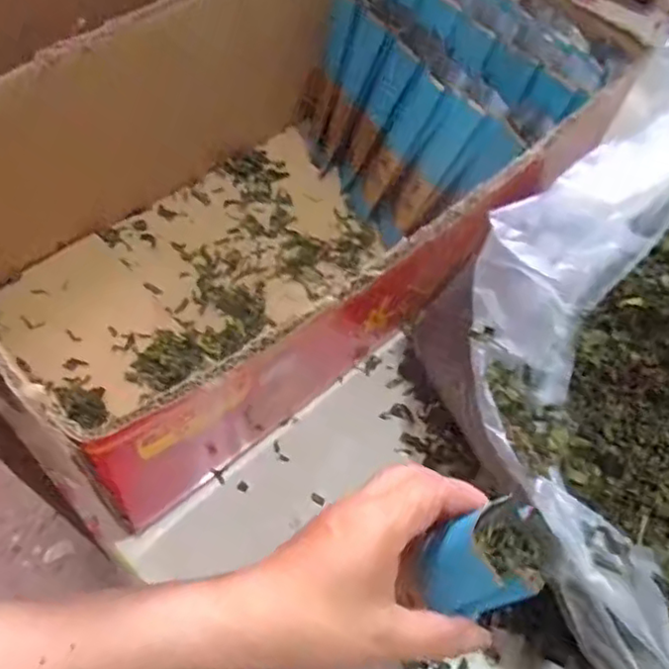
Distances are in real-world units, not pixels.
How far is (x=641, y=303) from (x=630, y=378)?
0.041 m

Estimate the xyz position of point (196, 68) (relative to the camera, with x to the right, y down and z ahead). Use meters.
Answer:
(-0.105, -0.200, 0.498)

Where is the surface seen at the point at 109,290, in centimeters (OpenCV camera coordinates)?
(-16.4, -3.1, 46.2)

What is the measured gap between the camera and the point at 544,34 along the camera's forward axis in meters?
0.461

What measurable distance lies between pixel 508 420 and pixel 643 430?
0.073 m

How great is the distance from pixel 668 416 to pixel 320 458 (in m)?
0.206

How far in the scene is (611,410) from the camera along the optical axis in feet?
1.099

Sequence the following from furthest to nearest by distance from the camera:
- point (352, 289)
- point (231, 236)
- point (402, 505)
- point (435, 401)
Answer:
point (231, 236) → point (435, 401) → point (352, 289) → point (402, 505)

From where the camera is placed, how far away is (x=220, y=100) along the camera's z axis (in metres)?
0.527

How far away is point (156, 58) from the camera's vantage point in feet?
1.533

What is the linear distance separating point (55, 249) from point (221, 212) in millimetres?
130

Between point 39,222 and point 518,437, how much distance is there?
0.357 m

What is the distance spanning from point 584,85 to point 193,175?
303 mm

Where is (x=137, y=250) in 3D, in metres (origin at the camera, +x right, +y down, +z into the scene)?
(-0.151, -0.063, 0.488)

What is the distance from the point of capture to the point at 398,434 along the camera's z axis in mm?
429

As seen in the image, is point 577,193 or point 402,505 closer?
point 402,505

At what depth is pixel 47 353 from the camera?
1.394ft

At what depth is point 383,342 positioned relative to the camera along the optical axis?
0.474m

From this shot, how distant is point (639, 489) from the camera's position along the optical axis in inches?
13.21

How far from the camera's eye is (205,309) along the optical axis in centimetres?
47.0

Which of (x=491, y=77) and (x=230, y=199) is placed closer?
(x=491, y=77)

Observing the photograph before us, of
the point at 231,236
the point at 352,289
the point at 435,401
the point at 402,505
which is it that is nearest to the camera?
the point at 402,505

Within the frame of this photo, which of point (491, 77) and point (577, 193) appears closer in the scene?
point (577, 193)
